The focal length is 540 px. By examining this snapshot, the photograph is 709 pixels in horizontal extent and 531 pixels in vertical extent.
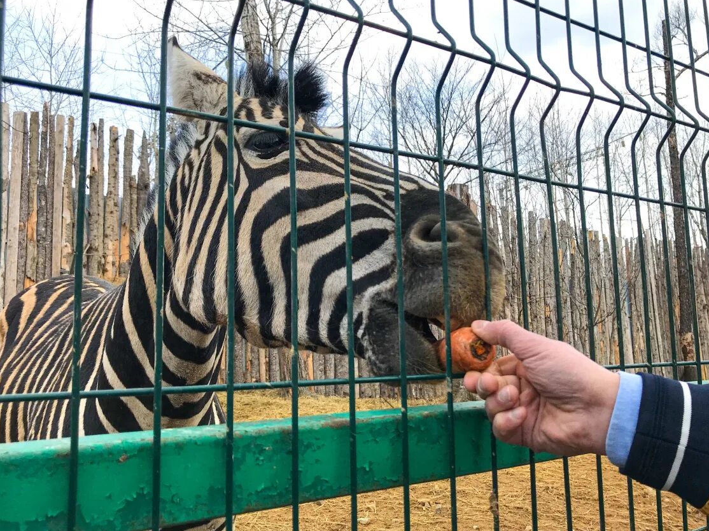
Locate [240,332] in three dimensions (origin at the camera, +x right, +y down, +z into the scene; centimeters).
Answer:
(-44, 26, 206)

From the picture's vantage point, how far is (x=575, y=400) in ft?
4.78

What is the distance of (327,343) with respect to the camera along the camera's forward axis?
1732mm

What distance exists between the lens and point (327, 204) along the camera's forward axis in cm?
184

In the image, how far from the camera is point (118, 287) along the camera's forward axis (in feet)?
11.5

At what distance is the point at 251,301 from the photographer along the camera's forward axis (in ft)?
6.48

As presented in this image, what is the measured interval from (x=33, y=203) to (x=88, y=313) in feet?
19.8

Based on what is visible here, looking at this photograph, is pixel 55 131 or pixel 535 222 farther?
pixel 535 222

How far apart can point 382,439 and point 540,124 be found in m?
1.28

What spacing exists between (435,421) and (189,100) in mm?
1729

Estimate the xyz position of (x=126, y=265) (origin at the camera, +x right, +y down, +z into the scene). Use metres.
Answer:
(-3.87, 0.00, 9.04)

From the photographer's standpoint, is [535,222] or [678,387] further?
[535,222]

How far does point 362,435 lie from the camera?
54.5 inches

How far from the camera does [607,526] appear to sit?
4.32 meters

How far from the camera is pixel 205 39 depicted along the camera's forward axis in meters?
8.15

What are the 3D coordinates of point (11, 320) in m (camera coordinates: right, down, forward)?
(-3.64, 0.58, 5.62)

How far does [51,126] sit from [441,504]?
848cm

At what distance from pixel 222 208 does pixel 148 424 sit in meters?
1.06

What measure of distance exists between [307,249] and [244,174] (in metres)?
0.52

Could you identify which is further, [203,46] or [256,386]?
[203,46]

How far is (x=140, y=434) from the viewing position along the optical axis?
3.75 feet

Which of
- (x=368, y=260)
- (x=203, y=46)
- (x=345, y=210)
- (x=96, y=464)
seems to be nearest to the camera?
(x=96, y=464)

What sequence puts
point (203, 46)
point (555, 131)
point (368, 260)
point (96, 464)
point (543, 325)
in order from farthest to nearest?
point (555, 131) → point (543, 325) → point (203, 46) → point (368, 260) → point (96, 464)
